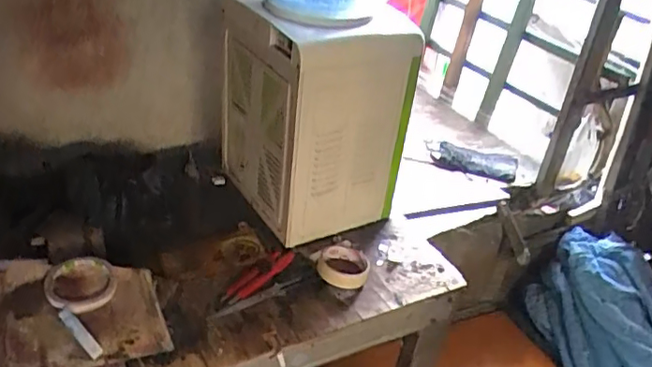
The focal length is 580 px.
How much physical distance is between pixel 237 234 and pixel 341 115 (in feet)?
1.00

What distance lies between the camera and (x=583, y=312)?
1.81m

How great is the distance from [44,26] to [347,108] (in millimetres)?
729

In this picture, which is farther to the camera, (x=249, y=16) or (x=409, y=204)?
(x=409, y=204)

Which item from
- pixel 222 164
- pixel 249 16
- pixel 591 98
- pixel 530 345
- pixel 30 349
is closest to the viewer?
pixel 30 349

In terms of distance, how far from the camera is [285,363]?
817 millimetres

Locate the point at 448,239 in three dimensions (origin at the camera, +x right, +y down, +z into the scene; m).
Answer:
(0.357, 0.163, 1.697)

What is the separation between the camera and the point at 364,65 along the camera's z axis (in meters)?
0.68

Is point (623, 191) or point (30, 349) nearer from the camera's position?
point (30, 349)

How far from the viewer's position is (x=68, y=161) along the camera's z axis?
0.91 metres

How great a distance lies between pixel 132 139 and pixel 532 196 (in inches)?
47.48

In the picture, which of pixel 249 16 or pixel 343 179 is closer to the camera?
pixel 249 16

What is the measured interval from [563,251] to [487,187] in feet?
1.20

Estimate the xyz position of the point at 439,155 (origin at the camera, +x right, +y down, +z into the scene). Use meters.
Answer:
(0.320, -0.078, 1.634)

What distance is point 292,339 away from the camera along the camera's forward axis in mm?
805

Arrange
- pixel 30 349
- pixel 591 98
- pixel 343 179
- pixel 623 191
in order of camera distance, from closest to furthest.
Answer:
pixel 30 349, pixel 343 179, pixel 591 98, pixel 623 191

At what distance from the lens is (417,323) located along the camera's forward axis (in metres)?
0.90

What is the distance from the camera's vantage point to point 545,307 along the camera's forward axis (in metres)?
1.86

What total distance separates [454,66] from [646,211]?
0.99 metres

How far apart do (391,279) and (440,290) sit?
0.256 feet

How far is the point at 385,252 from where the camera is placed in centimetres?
94.4

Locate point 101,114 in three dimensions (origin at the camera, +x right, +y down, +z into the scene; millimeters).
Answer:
(-454, -139, 1175)

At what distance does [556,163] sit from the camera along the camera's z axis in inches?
67.55
